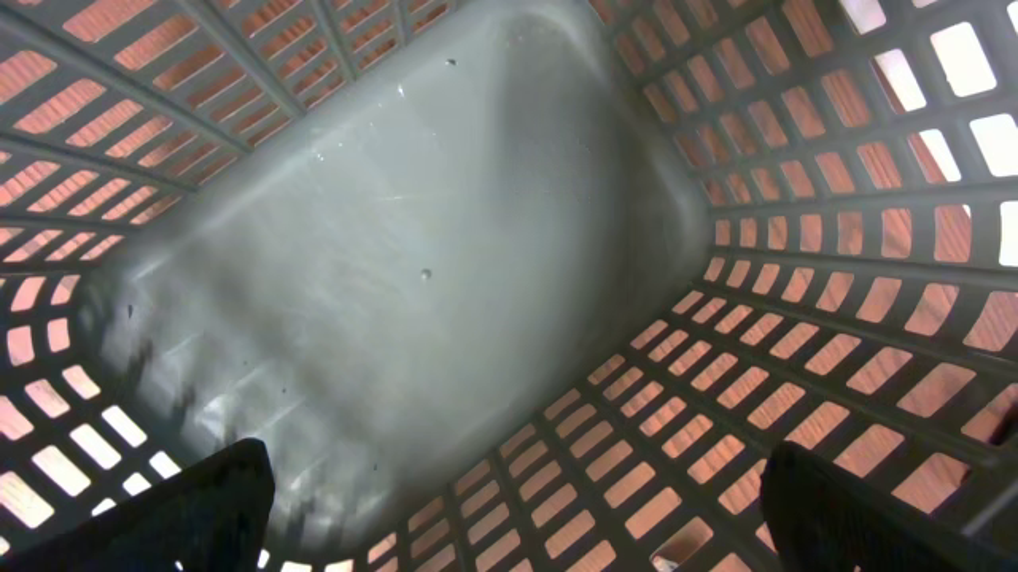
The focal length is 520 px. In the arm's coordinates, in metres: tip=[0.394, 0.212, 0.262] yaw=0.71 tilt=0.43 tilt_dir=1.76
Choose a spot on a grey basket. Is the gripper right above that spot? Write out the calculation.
Grey basket: pixel (832, 347)
Going straight down, the gripper lands at: (426, 304)
Gap right in the image ~ 0.183 m
Gap up in the image ~ -0.006 m
Image right, in the arm's axes = (cos(yaw), sin(yaw)) = (cos(0.71), sin(0.71)) = (0.758, 0.652)
Image up, in the arm's axes = (-sin(yaw), cos(yaw)) = (-0.652, 0.758)
Move = gap right * image right + gap up * image up = 0.183 * (0.758, 0.652) + (-0.006) * (-0.652, 0.758) = (0.143, 0.115) m
Goal = tip + move = (0.394, 0.212) + (0.143, 0.115) = (0.537, 0.327) m
Length of the move = sqrt(0.143**2 + 0.115**2) = 0.184 m
Lined up (within 0.02 m)? 0.184 >= 0.02, so no
